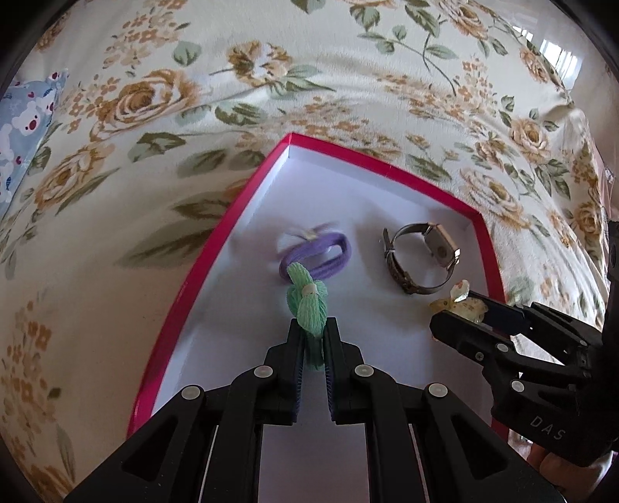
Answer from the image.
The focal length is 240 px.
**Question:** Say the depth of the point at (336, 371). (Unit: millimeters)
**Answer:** 80 mm

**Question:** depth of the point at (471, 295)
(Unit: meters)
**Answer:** 0.139 m

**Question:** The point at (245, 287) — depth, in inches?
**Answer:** 5.5 in

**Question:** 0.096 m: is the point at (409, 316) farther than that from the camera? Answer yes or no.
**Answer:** yes

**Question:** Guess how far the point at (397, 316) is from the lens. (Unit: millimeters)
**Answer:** 149 mm

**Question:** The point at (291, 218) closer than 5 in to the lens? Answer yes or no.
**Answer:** no

